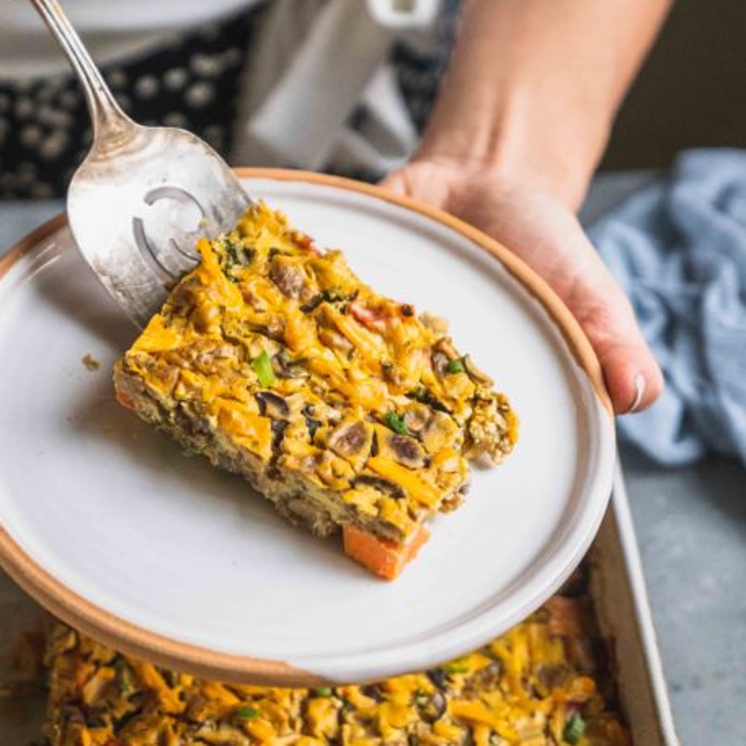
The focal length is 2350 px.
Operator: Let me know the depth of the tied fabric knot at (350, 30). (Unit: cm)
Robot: The camera is separated from the tied fabric knot at (350, 30) by 87.6 centimeters.
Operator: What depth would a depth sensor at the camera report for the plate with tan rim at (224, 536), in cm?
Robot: Relative to the camera, the plate with tan rim at (224, 536) sits at a depth of 64.1 centimeters.
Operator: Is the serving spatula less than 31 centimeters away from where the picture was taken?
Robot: no
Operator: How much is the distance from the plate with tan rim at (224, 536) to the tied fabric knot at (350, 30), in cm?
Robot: The Euclidean distance from the plate with tan rim at (224, 536) to the tied fabric knot at (350, 30) measures 29.7 centimeters.
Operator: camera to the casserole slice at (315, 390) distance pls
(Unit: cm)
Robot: The casserole slice at (315, 390) lies at roughly 65.2 centimeters from the camera.
